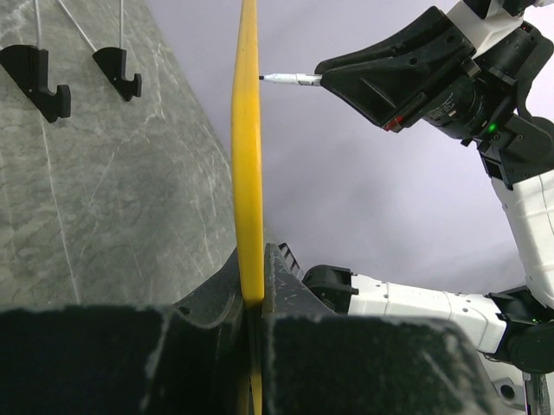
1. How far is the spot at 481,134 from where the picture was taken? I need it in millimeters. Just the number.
373
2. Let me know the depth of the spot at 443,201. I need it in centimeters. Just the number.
70.9
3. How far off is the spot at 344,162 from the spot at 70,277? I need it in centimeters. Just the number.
56.9
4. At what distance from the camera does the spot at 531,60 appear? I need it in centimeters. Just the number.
33.8
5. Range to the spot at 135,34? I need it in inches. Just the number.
23.2
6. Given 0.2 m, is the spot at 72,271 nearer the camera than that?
no
